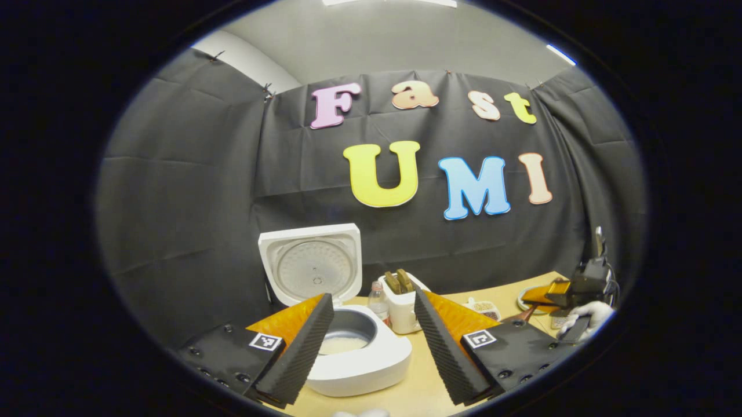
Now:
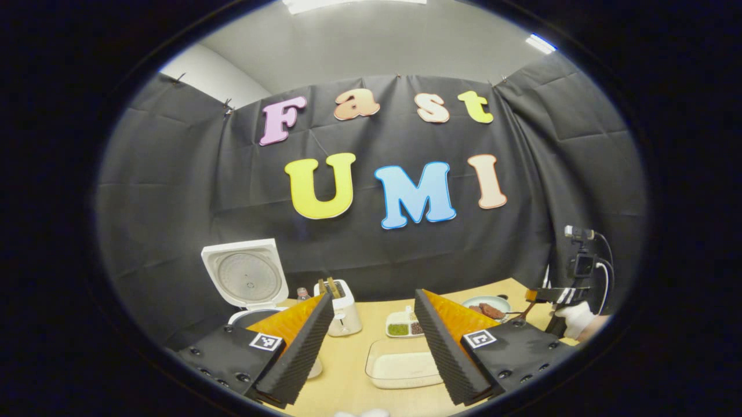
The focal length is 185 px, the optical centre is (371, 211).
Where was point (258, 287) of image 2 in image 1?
[327, 280]
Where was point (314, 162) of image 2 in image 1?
[376, 148]
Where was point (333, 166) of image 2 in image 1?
[397, 153]
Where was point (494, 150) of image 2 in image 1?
[540, 150]
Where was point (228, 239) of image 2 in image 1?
[274, 227]
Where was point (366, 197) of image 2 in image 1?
[428, 187]
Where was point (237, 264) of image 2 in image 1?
[306, 254]
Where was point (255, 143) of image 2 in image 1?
[305, 127]
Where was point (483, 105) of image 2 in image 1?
[527, 107]
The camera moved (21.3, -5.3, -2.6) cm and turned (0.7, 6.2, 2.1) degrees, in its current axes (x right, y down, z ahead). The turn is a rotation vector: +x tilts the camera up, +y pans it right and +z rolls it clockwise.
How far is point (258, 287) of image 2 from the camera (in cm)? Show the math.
Match in image 1: (327, 280)
Lens distortion: too large to triangulate
Depth ~ 50.2 cm
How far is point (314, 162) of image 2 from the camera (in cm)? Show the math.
Match in image 1: (376, 148)
Lens distortion: too large to triangulate
Depth ~ 89.4 cm
